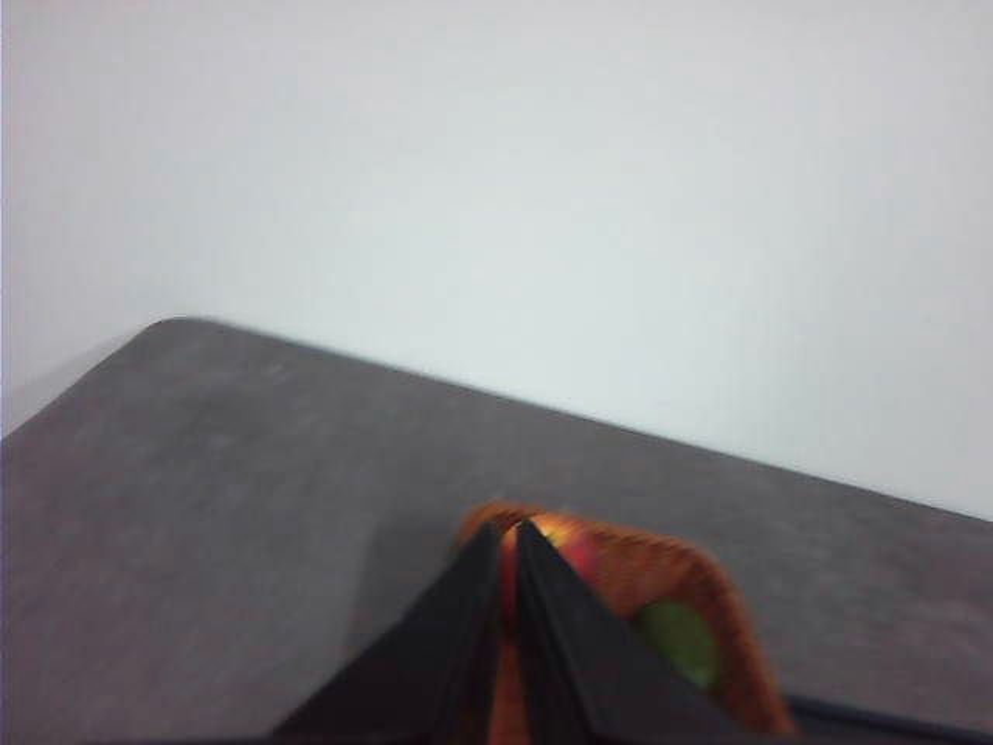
- What translation, sideways and vertical only, points the jaws at the brown wicker basket at <646, 567>? Measure in cm.
- Roughly 10.1 cm right and 24.6 cm down.
- left or right for the green fruit at <671, 624>
- Confirmed: right.
- How far forward of the tool tip is the green fruit at <671, 624>, along the tool axis? Measure in cm.
- The green fruit at <671, 624> is 25.5 cm ahead.
- on the wrist cam picture how far up or down is the green fruit at <671, 624> from where the fingers aim
Measure in cm.
- A correction of 23.2 cm down.
